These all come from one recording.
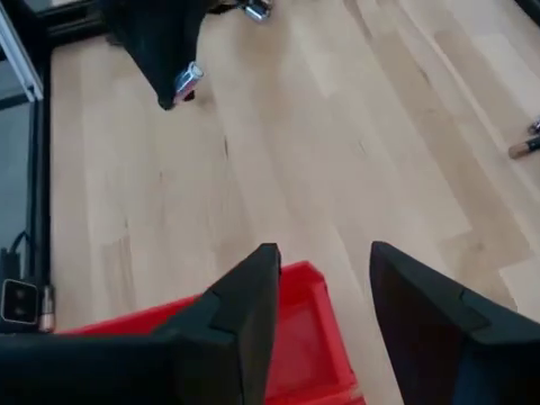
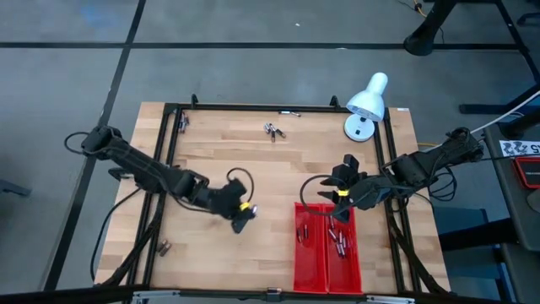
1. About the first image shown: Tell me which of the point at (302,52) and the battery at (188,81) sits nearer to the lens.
The battery at (188,81)
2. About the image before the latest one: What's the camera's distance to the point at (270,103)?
Approx. 0.504 m
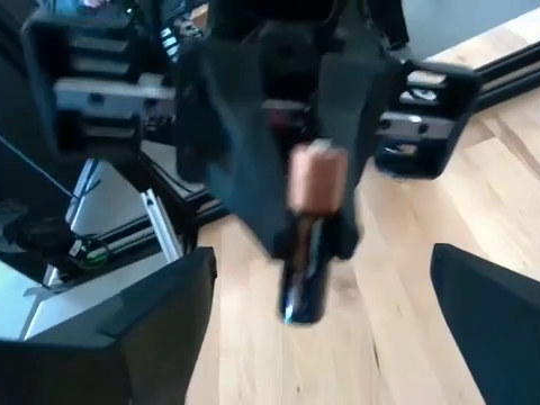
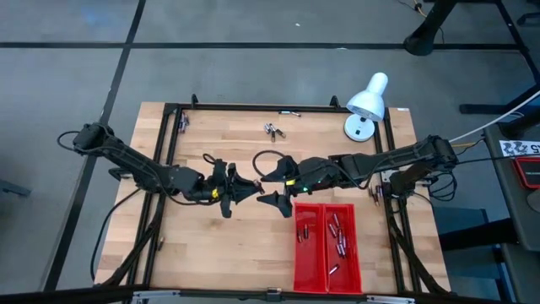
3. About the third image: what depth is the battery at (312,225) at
Approx. 0.095 m
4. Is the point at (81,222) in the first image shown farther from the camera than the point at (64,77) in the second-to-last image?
Yes
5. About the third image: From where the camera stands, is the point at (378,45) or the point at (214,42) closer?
The point at (214,42)
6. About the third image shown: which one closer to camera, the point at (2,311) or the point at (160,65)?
The point at (160,65)
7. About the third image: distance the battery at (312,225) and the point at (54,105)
Approx. 0.115 m
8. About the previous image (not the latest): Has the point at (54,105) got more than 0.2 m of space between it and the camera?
No
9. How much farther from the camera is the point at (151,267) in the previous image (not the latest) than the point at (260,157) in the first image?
0.164 m
